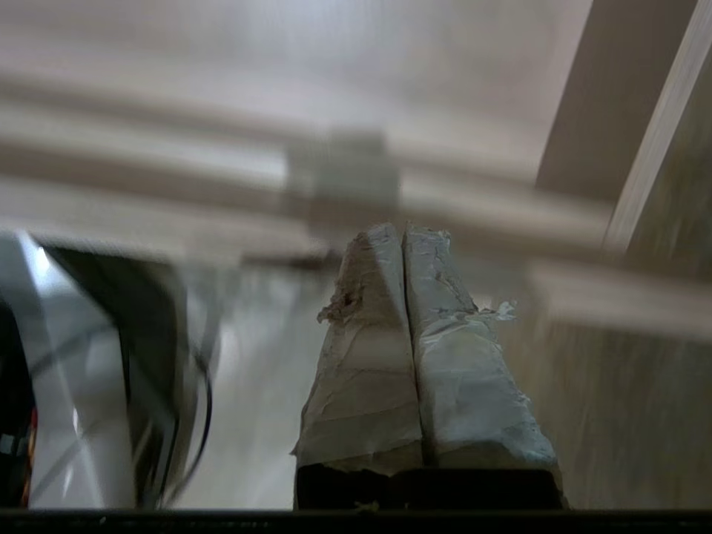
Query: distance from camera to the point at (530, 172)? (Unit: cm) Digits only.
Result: 37.8
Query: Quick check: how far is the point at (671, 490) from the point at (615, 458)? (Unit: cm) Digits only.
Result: 6.9
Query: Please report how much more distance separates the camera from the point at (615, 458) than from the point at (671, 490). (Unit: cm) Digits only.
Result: 6.9
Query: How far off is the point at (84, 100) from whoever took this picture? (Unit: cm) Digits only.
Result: 34.2
